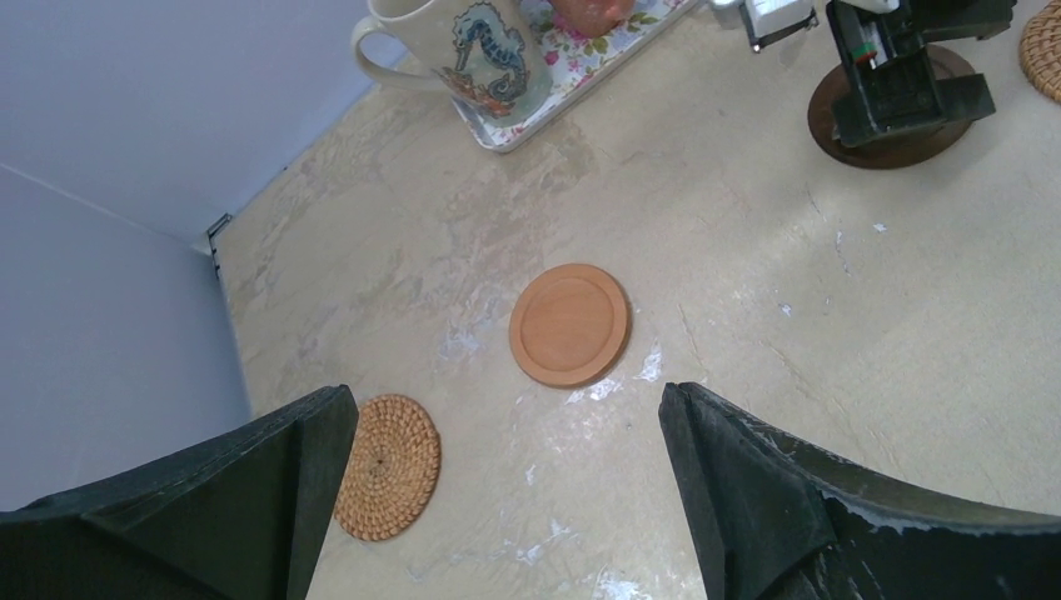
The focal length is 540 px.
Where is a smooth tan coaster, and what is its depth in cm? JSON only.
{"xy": [568, 325], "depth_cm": 37.5}
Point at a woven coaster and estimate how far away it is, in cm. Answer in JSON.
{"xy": [395, 456], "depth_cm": 40.3}
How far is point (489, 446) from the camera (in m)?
0.378
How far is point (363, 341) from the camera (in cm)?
46.7
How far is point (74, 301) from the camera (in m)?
0.470
